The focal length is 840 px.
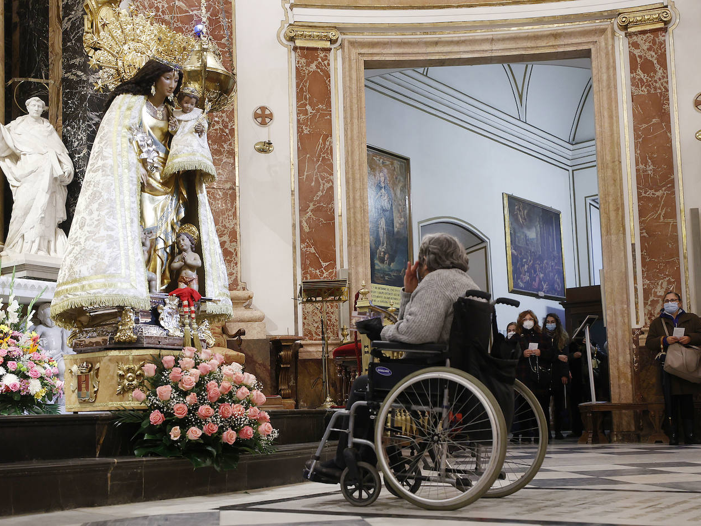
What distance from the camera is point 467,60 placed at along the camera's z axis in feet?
34.0

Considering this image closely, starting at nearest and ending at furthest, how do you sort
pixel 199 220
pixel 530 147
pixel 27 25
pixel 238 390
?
pixel 238 390, pixel 199 220, pixel 27 25, pixel 530 147

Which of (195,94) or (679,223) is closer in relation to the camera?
(195,94)

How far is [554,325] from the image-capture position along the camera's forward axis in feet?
33.3

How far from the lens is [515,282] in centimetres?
1580

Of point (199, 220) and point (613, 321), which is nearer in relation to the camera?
point (199, 220)

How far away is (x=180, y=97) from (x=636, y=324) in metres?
6.10

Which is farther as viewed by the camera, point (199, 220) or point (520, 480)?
point (199, 220)

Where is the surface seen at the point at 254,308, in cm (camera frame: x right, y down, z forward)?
(-104, 49, 919)

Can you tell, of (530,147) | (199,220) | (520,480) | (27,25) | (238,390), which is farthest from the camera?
(530,147)

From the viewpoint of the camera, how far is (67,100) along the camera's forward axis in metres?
7.66

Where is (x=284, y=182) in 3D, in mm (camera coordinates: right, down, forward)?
(-754, -916, 9600)

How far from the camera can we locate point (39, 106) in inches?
295

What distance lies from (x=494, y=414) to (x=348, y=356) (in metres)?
5.31

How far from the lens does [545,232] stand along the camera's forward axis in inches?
670

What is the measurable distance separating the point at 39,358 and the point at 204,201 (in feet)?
4.60

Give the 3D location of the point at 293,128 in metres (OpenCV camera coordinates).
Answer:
(-0.66, -1.54, 9.71)

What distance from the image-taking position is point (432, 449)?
3.24m

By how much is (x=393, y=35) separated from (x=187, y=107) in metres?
5.21

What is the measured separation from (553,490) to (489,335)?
0.90 meters

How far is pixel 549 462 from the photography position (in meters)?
5.82

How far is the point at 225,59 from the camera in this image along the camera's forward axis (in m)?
9.36

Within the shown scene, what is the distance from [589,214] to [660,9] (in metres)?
8.50
